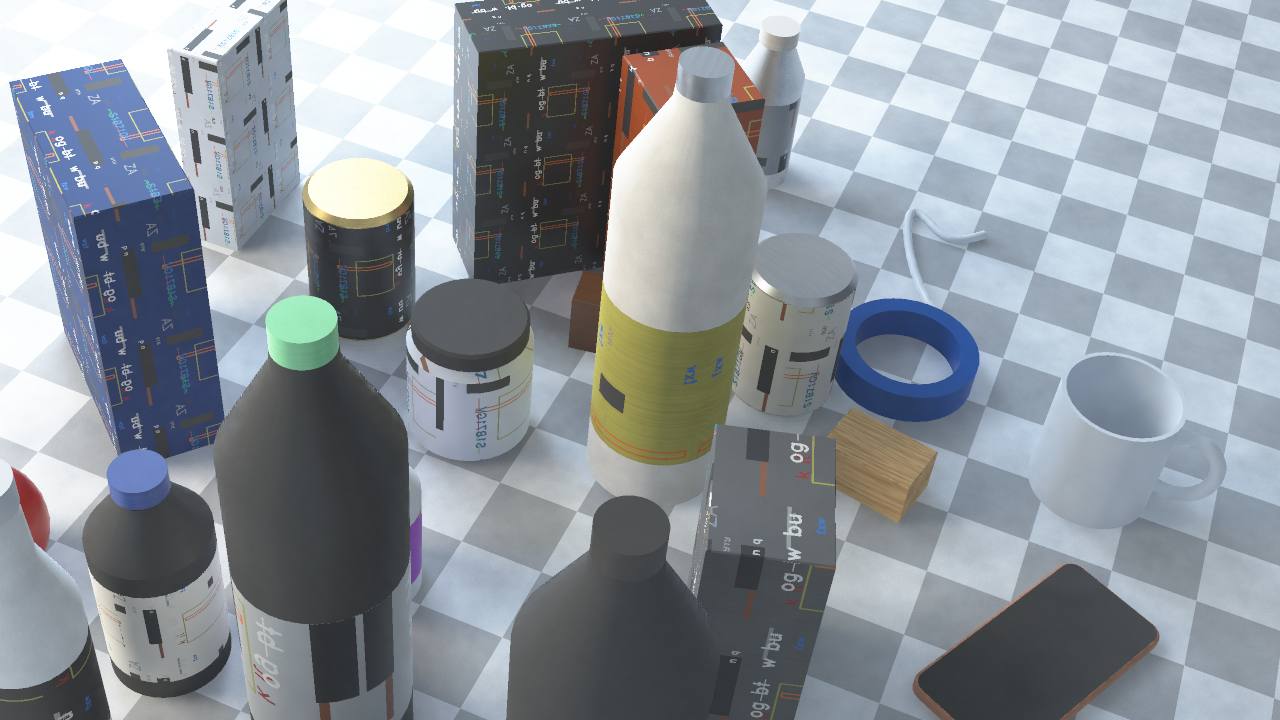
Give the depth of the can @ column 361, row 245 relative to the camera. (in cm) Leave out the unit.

104.9

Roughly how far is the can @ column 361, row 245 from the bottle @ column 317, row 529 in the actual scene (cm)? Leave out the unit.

37.8

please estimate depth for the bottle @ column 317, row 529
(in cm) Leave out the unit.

70.4

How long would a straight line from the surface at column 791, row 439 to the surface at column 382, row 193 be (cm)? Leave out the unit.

35.9

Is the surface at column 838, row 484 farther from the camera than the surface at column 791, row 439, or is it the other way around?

surface at column 838, row 484

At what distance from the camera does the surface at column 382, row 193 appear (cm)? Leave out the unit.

105.9

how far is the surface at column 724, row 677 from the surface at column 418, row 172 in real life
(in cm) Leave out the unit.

55.1

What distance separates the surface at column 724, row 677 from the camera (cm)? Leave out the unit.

86.8

